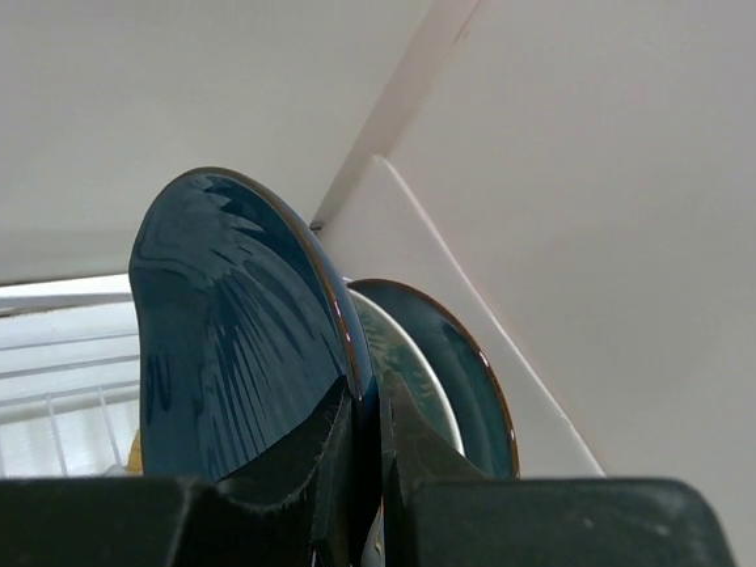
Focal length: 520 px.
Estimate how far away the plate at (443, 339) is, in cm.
30.1
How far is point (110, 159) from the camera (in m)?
0.370
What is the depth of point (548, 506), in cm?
3.2
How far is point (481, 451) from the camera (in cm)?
27.1
